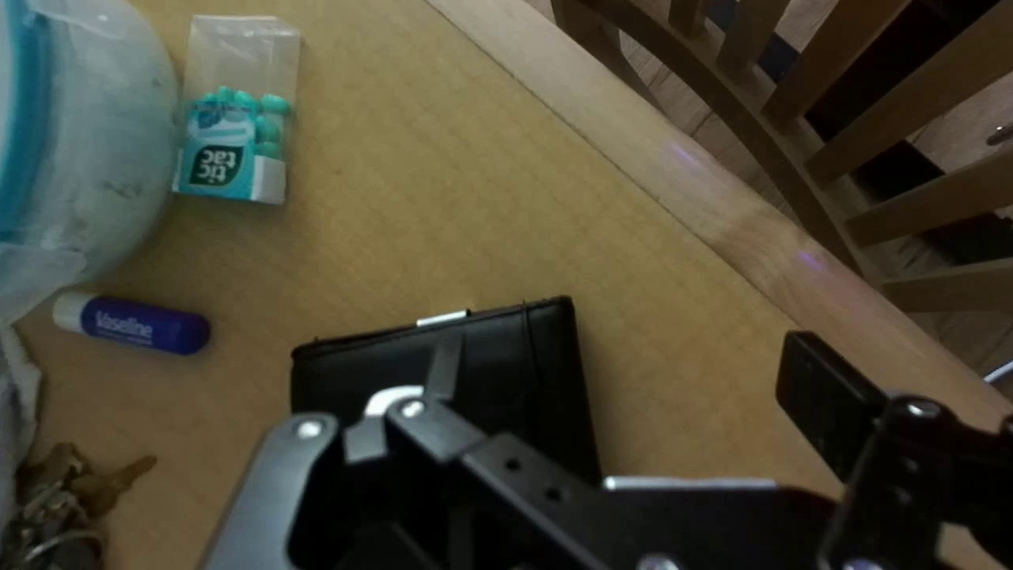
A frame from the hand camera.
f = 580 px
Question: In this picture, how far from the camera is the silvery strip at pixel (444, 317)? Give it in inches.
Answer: about 8.5 inches

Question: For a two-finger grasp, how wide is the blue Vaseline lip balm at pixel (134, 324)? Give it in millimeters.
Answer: about 18 millimeters

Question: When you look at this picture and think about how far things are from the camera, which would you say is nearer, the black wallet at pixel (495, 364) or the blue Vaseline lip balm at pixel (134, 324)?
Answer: the black wallet

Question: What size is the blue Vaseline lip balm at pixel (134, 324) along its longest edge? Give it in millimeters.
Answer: about 72 millimeters

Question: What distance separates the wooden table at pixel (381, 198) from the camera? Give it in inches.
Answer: about 9.1 inches

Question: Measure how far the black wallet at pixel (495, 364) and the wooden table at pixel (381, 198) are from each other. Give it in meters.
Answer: about 0.084 meters

